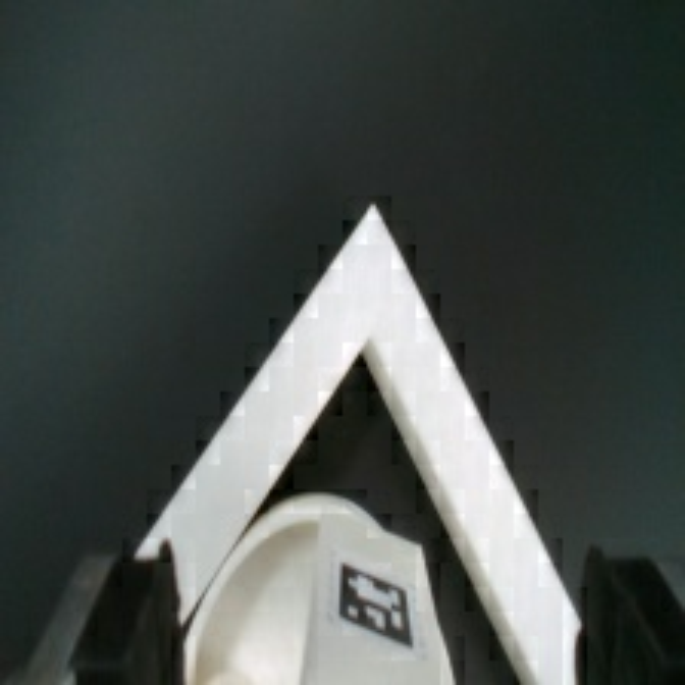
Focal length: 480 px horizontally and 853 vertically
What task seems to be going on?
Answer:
The gripper seems to be handling or assembling white parts on a dark surface.
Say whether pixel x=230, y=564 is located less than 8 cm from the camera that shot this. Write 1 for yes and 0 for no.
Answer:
0
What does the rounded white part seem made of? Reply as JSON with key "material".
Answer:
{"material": "plastic"}
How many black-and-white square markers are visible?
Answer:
Just one
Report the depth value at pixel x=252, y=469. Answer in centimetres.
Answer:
16.7
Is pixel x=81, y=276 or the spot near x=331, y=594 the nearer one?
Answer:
spot near x=331, y=594
